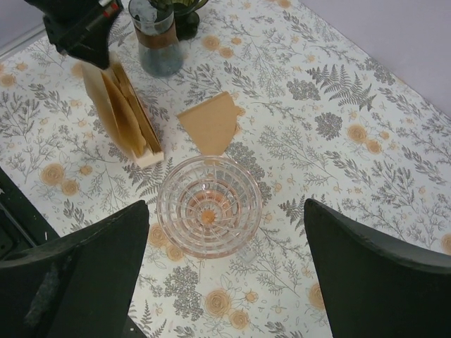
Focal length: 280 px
How far must you still advance to be level with the brown paper coffee filter at (129,129)? Tell me briefly.
0.253 m forward.
State the lateral offset of the brown paper coffee filter at (129,129) with respect to the gripper tips. Tell me briefly.
0.155 m to the left, more or less.
